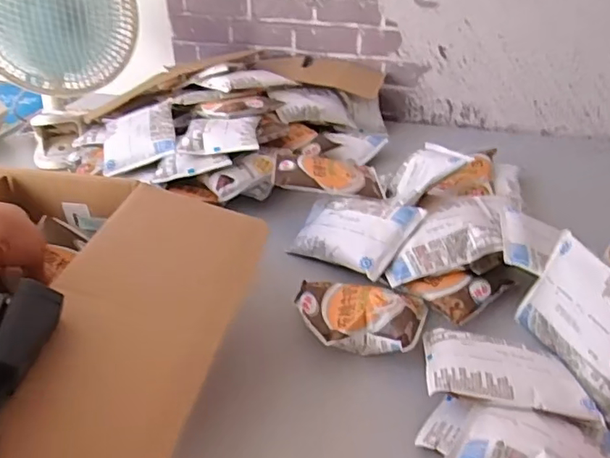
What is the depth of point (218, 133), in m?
0.666
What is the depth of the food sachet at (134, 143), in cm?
71.8
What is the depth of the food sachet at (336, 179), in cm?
66.2
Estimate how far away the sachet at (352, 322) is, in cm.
49.4
